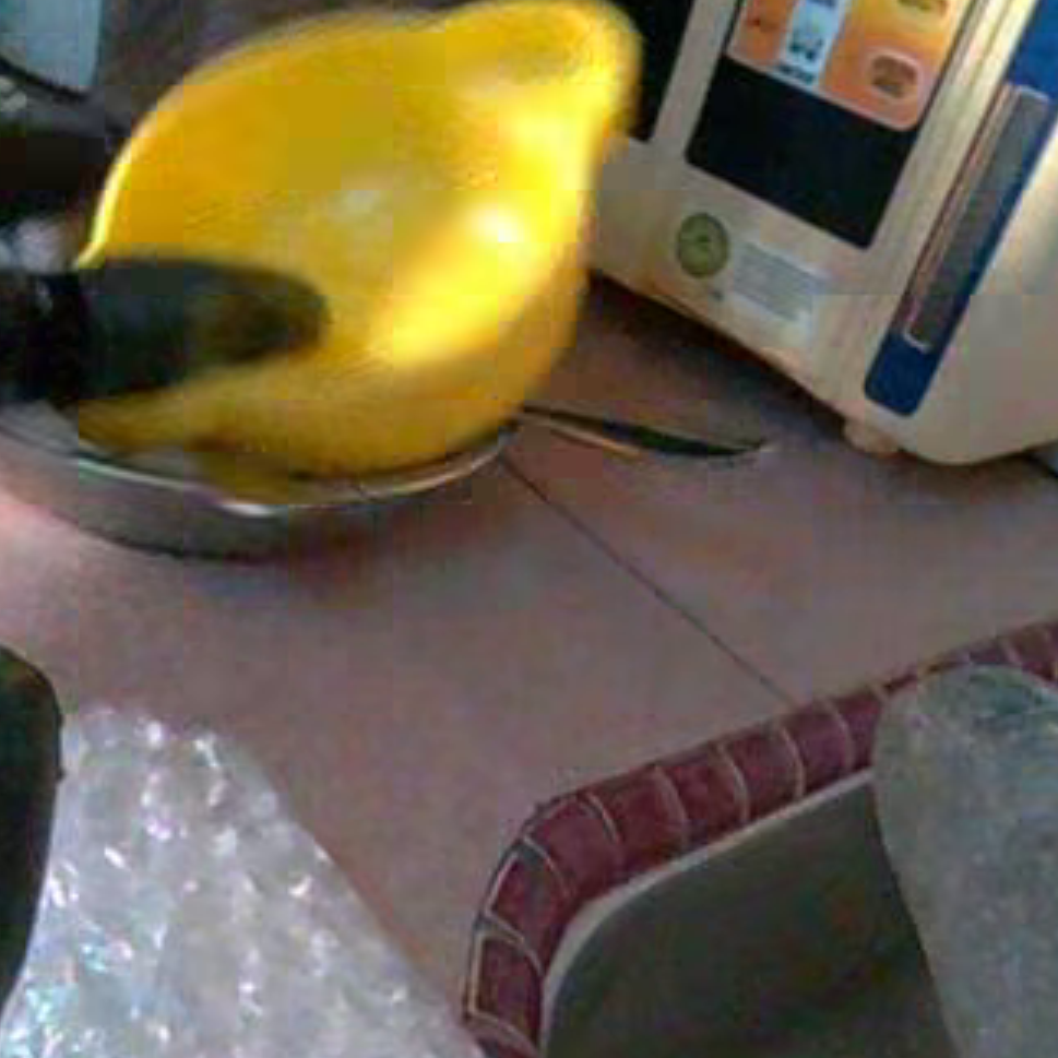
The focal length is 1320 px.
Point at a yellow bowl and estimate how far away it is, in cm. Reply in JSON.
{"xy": [404, 162], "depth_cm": 32.3}
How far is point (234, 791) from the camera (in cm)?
18.4
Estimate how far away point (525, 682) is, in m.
0.285
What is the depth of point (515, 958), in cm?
22.9
